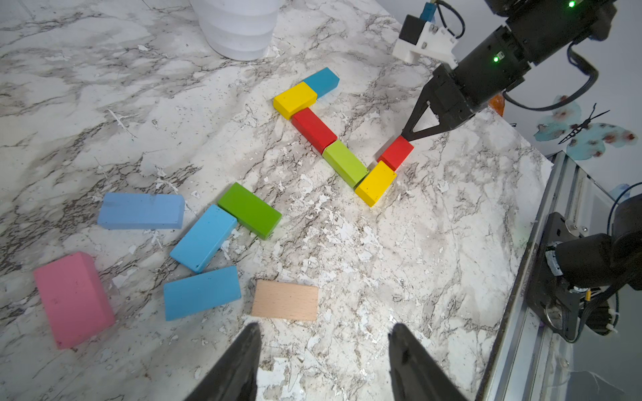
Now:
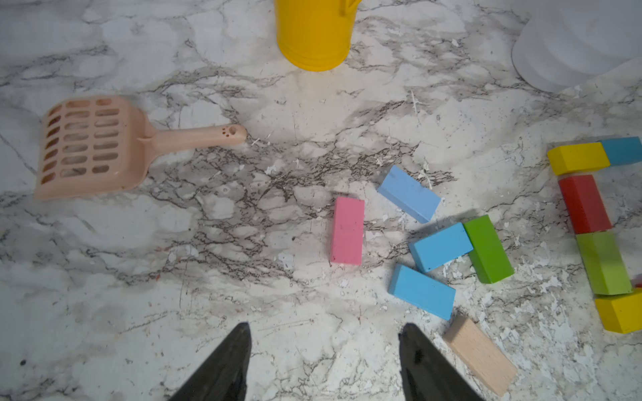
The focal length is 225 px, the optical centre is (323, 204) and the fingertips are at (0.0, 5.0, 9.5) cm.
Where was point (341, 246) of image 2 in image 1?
[66, 323]
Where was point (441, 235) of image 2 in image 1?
[197, 228]
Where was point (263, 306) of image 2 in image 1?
out of view
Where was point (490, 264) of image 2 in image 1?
[257, 222]
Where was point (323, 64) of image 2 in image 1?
out of view
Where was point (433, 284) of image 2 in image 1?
[210, 277]
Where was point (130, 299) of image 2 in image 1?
out of view
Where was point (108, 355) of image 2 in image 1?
out of view
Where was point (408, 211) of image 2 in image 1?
[156, 226]
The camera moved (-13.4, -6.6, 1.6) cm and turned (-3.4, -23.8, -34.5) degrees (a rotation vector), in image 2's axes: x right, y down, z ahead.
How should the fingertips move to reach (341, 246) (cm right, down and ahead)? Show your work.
Match in image 1: (66, 323)
Lens distortion: small
With the camera's turn undone = (66, 323) rotated by (3.4, 23.8, 34.5) degrees = (206, 182)
Parallax in x = 206 - 341 = -135 px
Pixels from centre = 206 - 323 = -117 px
Depth = (focal length * move right - pixels from centre * move ahead) / parallax = (225 * (-13.4) - (-117) * 1.6) / (-135) = (-3015 - (-187.2)) / (-135) = -2827.8 / (-135) = 20.9 cm
Right of the camera: about 1.6 cm
Down from the camera: about 3.7 cm
From the fingertips = (right, down, depth) - fingertips = (1.6, 3.7, 20.9) - (0.0, 5.0, 9.5) = (1.6, -1.3, 11.4) cm
Between the fingers? no
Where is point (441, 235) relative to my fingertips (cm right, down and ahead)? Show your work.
Match in image 1: (197, 228)
Lens distortion: small
With the camera's turn undone = (197, 228) rotated by (3.4, 23.8, 34.5) degrees = (308, 172)
Parallax in x = 308 - 441 = -133 px
Pixels from centre = 308 - 323 = -15 px
Depth = (focal length * move right - pixels from centre * move ahead) / parallax = (225 * (-13.4) - (-15) * 1.6) / (-133) = (-3015 - (-24)) / (-133) = -2991 / (-133) = 22.5 cm
Right of the camera = (x - centre x) * depth / focal length = (441 - 323) * 22.5 / 225 = 11.8 cm
Down from the camera = (y - centre y) * depth / focal length = (235 - 204) * 22.5 / 225 = 3.1 cm
From the fingertips = (right, down, depth) - fingertips = (11.8, 3.1, 22.5) - (0.0, 5.0, 9.5) = (11.8, -1.9, 13.0) cm
Between the fingers? no
